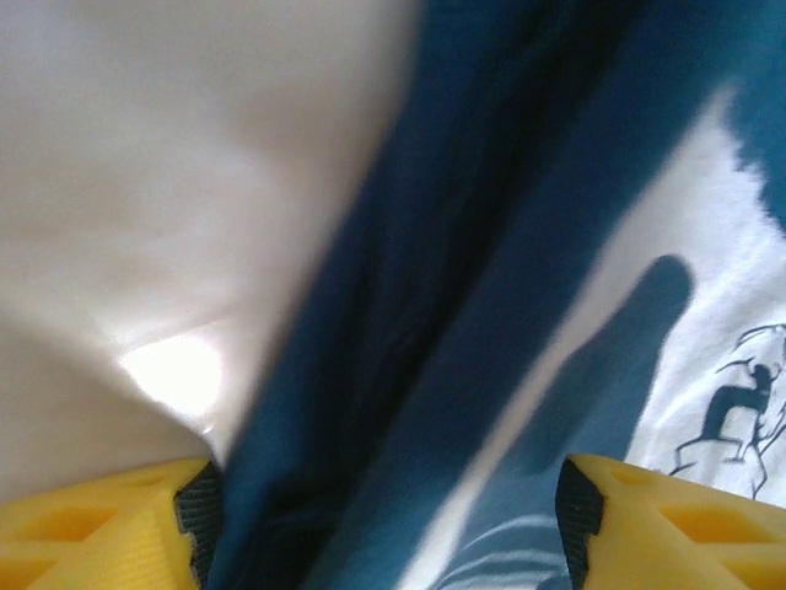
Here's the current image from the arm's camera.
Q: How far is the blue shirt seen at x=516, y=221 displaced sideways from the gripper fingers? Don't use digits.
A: twenty-one millimetres to the right
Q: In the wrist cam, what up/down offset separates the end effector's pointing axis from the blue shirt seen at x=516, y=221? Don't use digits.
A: forty-eight millimetres up
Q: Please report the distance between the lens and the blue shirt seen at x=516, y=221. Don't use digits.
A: eighty-one millimetres
